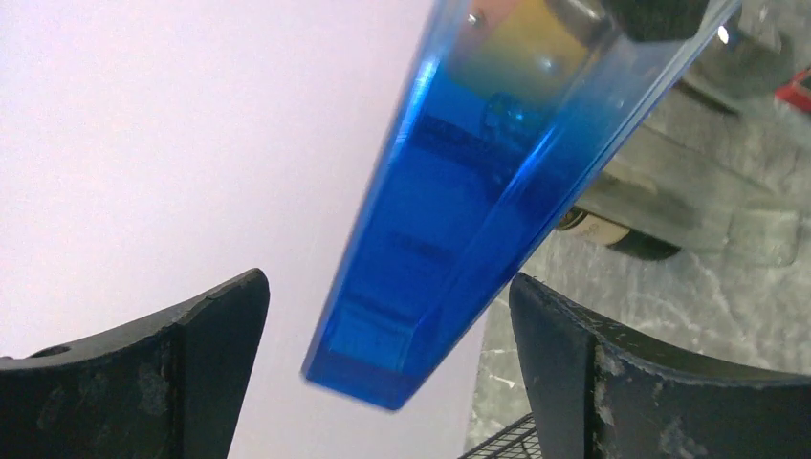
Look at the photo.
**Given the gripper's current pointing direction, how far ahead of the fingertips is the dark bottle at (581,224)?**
156 millimeters

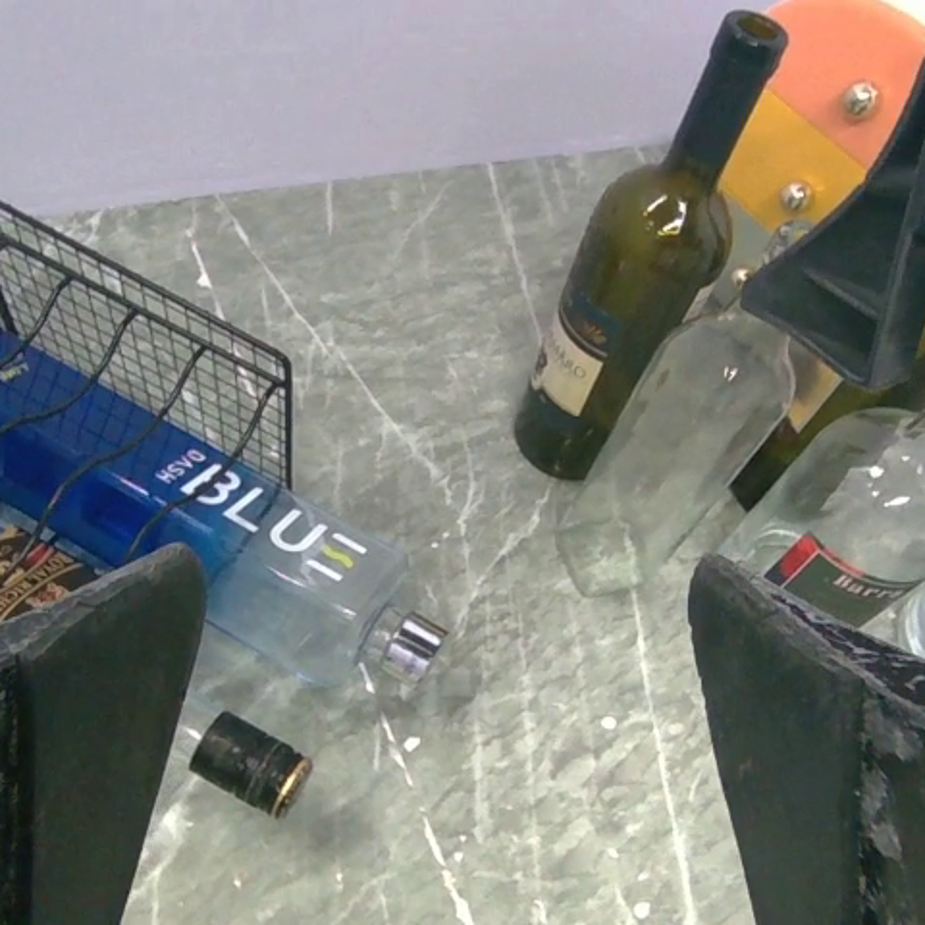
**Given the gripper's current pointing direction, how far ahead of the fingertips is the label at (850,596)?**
146 millimeters

